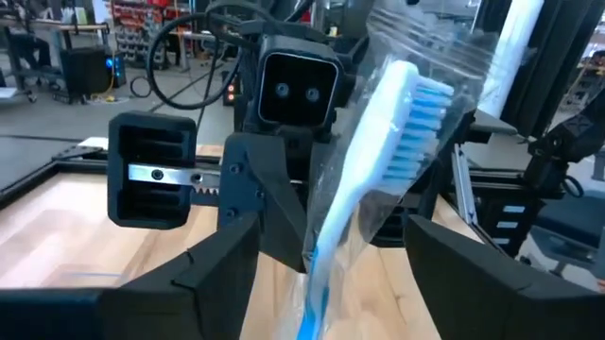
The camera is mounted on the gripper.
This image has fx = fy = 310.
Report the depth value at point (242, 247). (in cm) The camera is 9 cm from point (242, 247).
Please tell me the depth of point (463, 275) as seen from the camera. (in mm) That's 73 mm.
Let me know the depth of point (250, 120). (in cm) 19 cm, roughly.
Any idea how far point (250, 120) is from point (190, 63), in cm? Estimated: 525 cm.
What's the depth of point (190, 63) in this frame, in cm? Somewhere near 483 cm.
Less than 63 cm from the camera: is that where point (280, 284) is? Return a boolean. True
